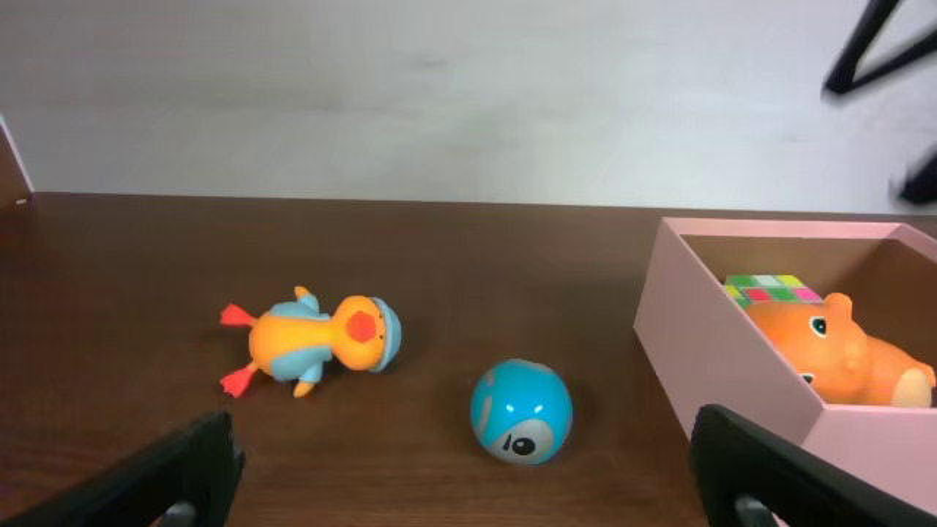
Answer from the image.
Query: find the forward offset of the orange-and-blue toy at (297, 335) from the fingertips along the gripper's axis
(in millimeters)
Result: 188 millimeters
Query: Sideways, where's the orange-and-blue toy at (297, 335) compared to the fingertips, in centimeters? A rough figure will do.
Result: left 11 centimeters
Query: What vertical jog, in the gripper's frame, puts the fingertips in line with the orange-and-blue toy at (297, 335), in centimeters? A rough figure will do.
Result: down 11 centimeters
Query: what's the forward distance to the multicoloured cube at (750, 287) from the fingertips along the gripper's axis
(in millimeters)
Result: 239 millimeters
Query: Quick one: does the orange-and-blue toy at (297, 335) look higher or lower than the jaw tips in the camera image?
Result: higher
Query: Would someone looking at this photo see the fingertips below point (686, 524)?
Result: no
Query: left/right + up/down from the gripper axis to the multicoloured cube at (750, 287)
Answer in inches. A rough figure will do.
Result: right 8 inches, then down 4 inches
